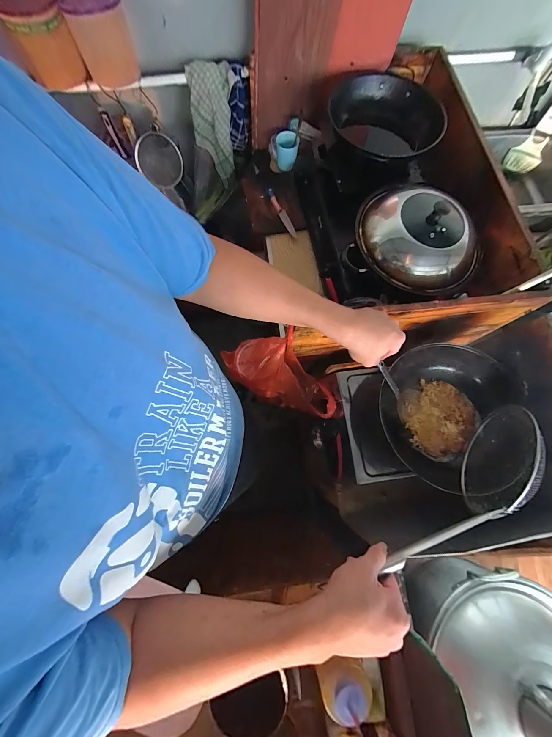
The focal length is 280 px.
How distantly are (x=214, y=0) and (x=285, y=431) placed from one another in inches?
52.70

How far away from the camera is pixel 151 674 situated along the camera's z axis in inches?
10.82

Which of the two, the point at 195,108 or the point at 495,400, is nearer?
the point at 495,400

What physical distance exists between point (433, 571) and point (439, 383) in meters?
0.418

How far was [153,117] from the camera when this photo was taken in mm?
913

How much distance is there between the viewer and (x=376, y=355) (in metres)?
0.442

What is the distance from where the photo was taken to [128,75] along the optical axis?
2.619 feet

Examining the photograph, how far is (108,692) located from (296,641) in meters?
0.171

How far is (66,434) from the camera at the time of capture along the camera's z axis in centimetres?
18.6

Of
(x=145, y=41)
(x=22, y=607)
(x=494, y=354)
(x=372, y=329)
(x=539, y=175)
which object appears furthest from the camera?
(x=539, y=175)

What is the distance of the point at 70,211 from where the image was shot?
0.650 feet

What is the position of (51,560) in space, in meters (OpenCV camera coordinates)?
(-0.143, 0.122, 0.178)

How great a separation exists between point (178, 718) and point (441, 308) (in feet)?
3.033

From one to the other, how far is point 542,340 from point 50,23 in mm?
1347

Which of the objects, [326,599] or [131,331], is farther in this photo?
[326,599]

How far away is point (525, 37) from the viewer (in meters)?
1.138

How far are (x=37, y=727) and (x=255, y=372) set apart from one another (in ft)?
1.881

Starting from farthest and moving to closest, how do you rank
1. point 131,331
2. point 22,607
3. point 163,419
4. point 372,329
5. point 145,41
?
point 145,41 → point 372,329 → point 163,419 → point 131,331 → point 22,607

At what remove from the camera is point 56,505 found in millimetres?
181

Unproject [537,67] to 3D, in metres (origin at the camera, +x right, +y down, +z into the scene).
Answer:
(0.827, -0.950, 0.882)

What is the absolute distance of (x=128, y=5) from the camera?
763mm

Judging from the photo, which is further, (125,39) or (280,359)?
(125,39)

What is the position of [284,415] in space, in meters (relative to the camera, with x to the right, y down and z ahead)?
(0.034, 0.184, 1.090)
